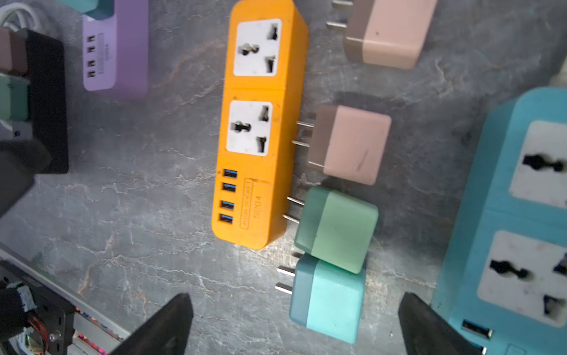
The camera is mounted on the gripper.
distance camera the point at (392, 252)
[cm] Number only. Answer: 15.1
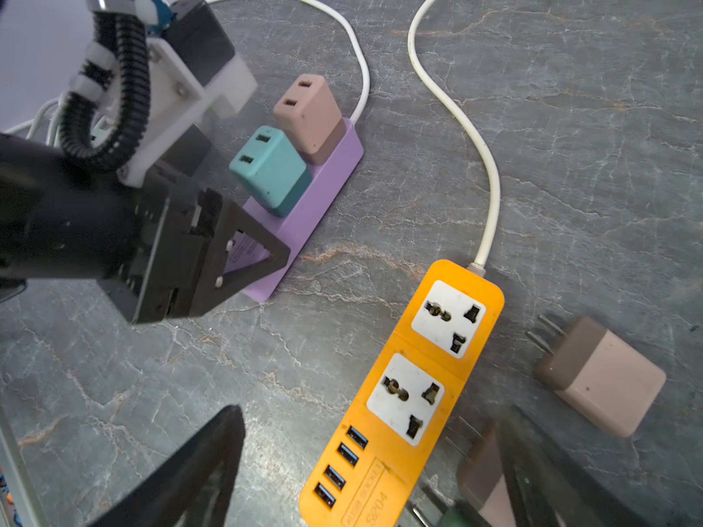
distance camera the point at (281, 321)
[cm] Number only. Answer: 24.0
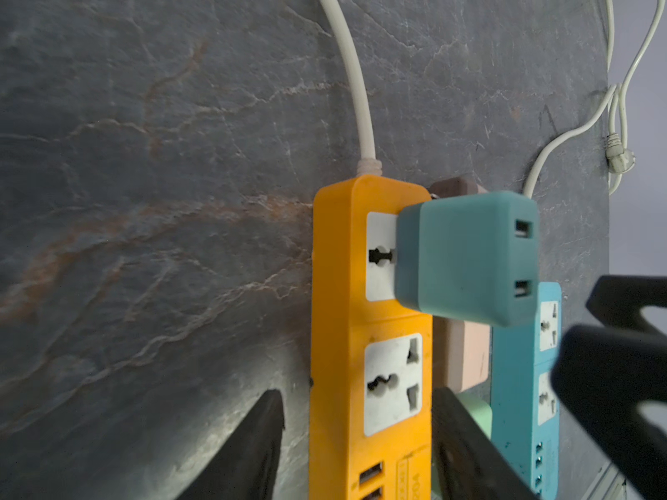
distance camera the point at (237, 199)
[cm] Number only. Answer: 11.6
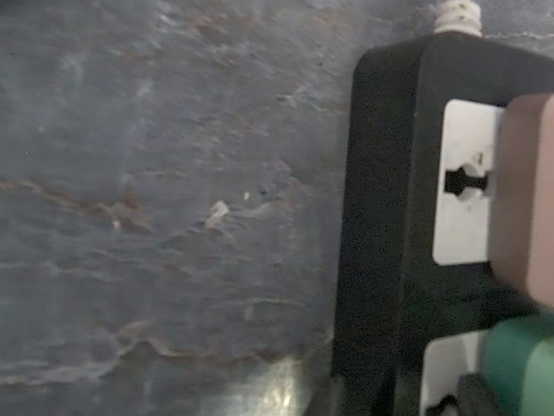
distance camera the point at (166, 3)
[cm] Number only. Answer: 9.6
